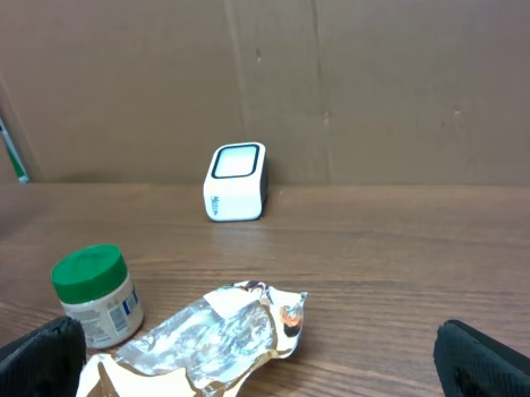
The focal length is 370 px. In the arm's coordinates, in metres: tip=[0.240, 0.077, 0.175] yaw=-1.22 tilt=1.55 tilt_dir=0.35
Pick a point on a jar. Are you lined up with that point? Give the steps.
Jar: pixel (90, 276)
Spot straight below the gripper: below the image
Error right in the image ≈ -0.174 m
Error up in the image ≈ 0.197 m
Image right, in the arm's axes = (cos(yaw), sin(yaw)) = (cos(-1.22), sin(-1.22)) = (0.344, -0.939)
Image up, in the arm's axes = (-sin(yaw), cos(yaw)) = (0.939, 0.344)
Move = error right * image right + error up * image up = -0.174 * (0.344, -0.939) + 0.197 * (0.939, 0.344) = (0.125, 0.231) m
Goal = tip + move = (0.240, 0.077) + (0.125, 0.231) = (0.365, 0.308) m
Distance to move = sqrt(0.125^2 + 0.231^2) = 0.263 m
Lined up (within 0.02 m)? 0.263 >= 0.02, so no
